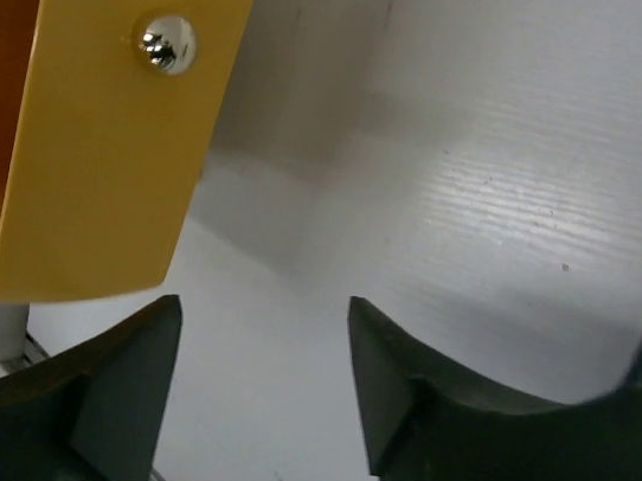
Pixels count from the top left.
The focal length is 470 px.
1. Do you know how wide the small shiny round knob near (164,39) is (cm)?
2.3 centimeters
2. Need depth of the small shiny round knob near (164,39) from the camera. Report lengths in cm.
15.2 centimeters
